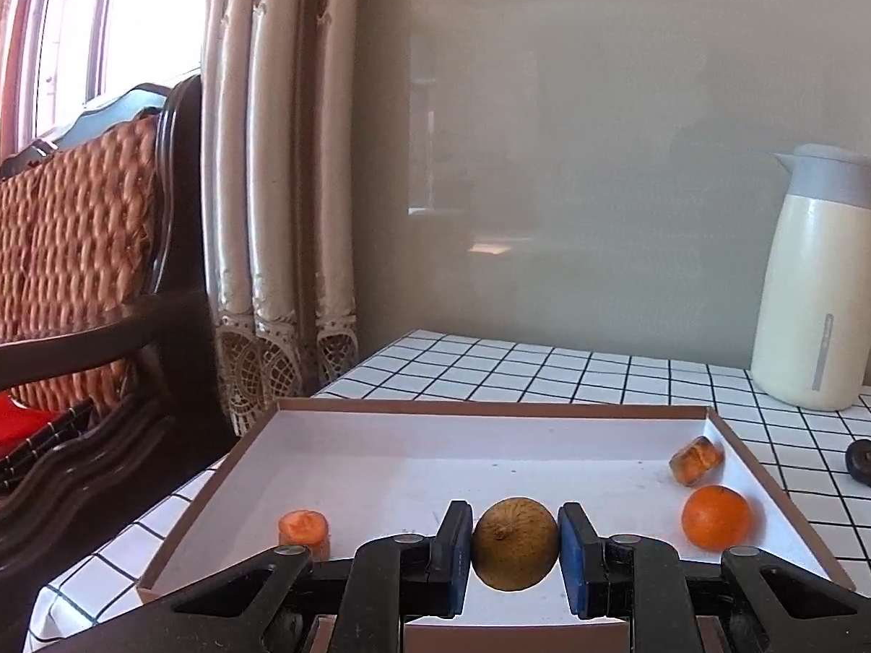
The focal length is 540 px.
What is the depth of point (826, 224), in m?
0.449
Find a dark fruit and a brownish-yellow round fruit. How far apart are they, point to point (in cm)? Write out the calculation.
Dark fruit: pixel (867, 459), depth ≈ 36.9 cm
Brownish-yellow round fruit: pixel (514, 537), depth ≈ 13.0 cm
Gap across the image ≈ 28.6 cm
Depth gap = 36.9 - 13.0 = 23.9 cm
Total distance = sqrt(gap across the image^2 + depth gap^2) = sqrt(28.6^2 + 23.9^2) = 37.3 cm
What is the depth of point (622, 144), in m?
0.593
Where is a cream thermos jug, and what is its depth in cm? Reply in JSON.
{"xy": [823, 272], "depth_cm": 46.0}
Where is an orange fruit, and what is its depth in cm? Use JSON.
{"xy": [715, 517], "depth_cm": 29.2}
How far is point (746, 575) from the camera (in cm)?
8.4
